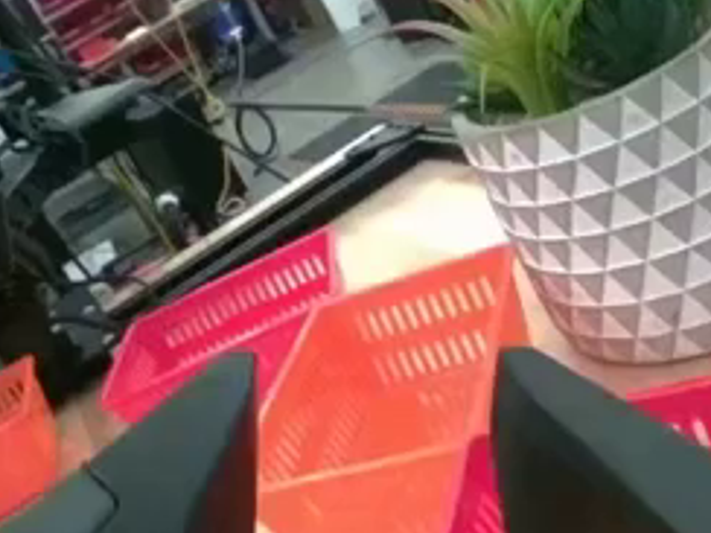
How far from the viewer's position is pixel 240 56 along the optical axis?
3.662 m

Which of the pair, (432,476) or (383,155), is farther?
(383,155)

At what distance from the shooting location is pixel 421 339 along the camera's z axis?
1.626ft

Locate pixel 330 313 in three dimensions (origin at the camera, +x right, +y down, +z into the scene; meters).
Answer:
(-0.014, 0.024, 0.500)

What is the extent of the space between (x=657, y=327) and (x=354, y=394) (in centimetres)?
16.0

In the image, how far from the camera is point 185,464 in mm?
75

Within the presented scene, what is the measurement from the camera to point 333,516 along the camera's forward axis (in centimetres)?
37.7

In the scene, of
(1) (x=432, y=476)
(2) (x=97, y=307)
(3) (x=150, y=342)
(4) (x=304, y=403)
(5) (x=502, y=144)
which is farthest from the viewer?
(2) (x=97, y=307)

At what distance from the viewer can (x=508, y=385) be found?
0.099m

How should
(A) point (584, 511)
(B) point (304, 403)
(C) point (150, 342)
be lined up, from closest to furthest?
(A) point (584, 511) → (B) point (304, 403) → (C) point (150, 342)

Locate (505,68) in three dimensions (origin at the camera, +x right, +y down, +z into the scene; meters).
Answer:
(0.061, -0.081, 0.389)

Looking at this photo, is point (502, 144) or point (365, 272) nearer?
point (502, 144)

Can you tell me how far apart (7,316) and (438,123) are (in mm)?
397

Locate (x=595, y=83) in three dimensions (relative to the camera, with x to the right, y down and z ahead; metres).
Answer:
(0.097, -0.075, 0.391)

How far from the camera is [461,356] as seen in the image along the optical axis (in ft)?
1.611

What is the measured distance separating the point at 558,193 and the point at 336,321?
0.497 ft

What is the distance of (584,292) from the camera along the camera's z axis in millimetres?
422

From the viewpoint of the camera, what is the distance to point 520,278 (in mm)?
508

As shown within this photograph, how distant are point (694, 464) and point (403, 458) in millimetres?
277

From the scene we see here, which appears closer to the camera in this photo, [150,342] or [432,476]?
[432,476]

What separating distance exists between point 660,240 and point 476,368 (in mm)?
123

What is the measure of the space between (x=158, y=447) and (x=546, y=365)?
0.043m

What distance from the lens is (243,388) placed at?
0.305 feet
